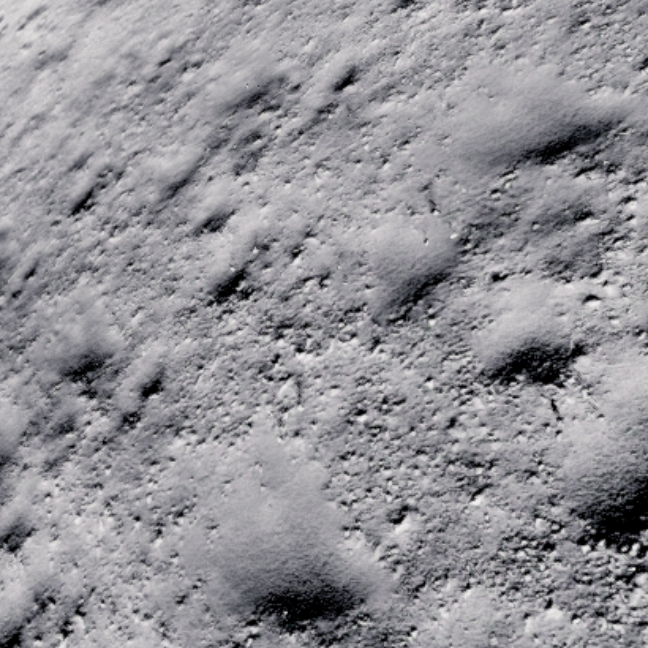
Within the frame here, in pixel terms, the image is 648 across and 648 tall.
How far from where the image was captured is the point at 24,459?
21.1 ft

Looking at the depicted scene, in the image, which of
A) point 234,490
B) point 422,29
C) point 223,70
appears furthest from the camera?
point 223,70

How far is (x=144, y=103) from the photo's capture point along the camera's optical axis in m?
8.25

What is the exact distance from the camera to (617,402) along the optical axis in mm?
3181

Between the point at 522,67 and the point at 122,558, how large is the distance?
594cm

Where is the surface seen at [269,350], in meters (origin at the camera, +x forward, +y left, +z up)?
(4.94, 0.51, -0.23)

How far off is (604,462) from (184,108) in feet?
23.4

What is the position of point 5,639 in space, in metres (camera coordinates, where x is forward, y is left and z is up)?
(5.46, 3.12, -3.08)

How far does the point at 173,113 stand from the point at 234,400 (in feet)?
16.3

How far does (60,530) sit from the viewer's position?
5.58 metres

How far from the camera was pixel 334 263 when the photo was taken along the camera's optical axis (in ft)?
16.0

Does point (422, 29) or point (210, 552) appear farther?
point (422, 29)

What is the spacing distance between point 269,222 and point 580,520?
4.07 m

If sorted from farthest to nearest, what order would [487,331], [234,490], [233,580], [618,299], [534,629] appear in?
1. [234,490]
2. [233,580]
3. [487,331]
4. [618,299]
5. [534,629]

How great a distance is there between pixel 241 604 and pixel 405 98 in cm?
494

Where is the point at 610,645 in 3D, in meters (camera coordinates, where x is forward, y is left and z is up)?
(2.79, -1.57, -1.74)

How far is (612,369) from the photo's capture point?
326 cm

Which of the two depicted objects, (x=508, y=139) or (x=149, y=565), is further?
(x=149, y=565)

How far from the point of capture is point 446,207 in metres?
4.42

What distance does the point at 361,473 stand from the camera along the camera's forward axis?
397 cm

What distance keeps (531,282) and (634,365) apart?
0.92 metres

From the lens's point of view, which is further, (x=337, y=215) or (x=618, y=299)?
(x=337, y=215)

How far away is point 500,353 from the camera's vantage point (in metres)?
3.70
